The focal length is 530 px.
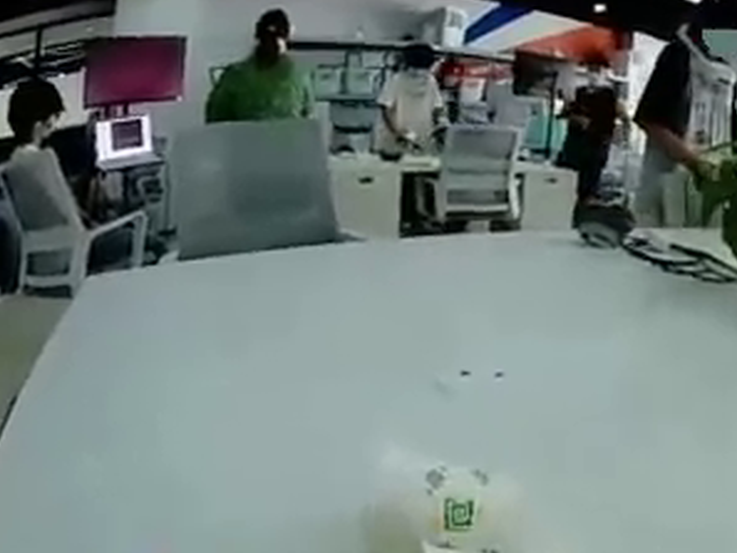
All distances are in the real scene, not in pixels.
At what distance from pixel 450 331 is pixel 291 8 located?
16.200 ft

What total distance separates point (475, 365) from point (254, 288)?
1.317ft

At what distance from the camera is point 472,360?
531mm

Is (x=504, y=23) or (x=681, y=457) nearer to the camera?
(x=681, y=457)

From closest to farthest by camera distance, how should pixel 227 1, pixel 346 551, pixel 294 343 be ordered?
pixel 346 551
pixel 294 343
pixel 227 1

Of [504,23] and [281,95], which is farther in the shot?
[504,23]

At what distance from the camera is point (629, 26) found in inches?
209.78

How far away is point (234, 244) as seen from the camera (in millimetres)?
1394

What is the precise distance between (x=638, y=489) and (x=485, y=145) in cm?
281.0

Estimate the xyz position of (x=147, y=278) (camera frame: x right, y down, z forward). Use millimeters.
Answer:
(-399, -6, 877)

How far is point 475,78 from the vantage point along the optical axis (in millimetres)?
4822

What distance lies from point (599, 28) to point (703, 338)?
20.728 ft

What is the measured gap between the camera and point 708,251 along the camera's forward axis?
40.58 inches

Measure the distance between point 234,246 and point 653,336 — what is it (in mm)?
1099

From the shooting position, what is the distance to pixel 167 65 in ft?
8.407

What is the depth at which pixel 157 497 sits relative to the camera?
34.2cm

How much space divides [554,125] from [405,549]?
4.149 metres

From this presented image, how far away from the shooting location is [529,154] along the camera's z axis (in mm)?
3951

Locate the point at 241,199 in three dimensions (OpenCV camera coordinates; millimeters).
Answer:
(-356, -210, 1411)

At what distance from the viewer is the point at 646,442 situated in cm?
36.5

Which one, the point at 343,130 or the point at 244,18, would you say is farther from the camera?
the point at 343,130

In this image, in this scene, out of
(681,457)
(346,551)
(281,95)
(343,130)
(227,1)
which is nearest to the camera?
(346,551)

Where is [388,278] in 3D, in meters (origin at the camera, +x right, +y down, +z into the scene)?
(0.031, 0.004, 0.815)
